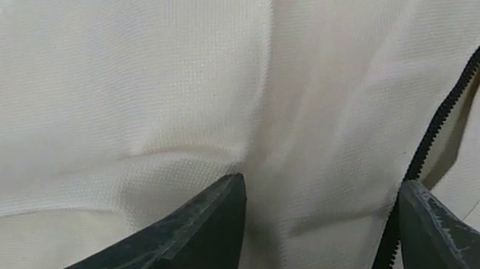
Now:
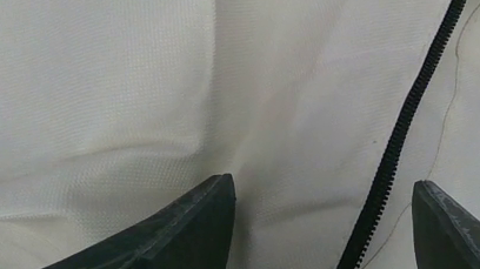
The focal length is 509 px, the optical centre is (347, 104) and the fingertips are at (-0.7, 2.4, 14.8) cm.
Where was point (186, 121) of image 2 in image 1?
[234, 128]
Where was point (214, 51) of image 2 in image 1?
[268, 58]
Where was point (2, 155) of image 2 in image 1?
[67, 145]
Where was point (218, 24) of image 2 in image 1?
[273, 30]
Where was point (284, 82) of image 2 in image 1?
[330, 90]
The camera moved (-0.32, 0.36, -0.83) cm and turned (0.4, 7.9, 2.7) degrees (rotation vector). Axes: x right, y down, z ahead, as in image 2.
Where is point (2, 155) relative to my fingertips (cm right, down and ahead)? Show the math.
Same point in image 1: (67, 145)
Lens distortion: small
Corrected for the turn = (67, 145) rotated by (-0.4, -7.9, -2.7) degrees = (-30, 169)
Disparity in x = -30 - 2 = -32 px
Pixels from centre = -30 - 347 = -377 px
Depth = (focal length * move right - pixels from centre * move ahead) / disparity = (509 * (-0.32) - (-377) * (-0.83)) / (-32) = (-162.88 - 312.91) / (-32) = -475.79 / (-32) = 14.9 cm
Right of the camera = (x - centre x) * depth / focal length = (2 - 347) * 14.9 / 509 = -10.1 cm
Down from the camera = (y - centre y) * depth / focal length = (155 - 104) * 14.9 / 509 = 1.5 cm
From the fingertips = (right, down, depth) - fingertips = (-10.1, 1.5, 14.9) - (-0.7, 2.4, 14.8) = (-9.4, -0.9, 0.1) cm
Is that point where the fingertips would close? no
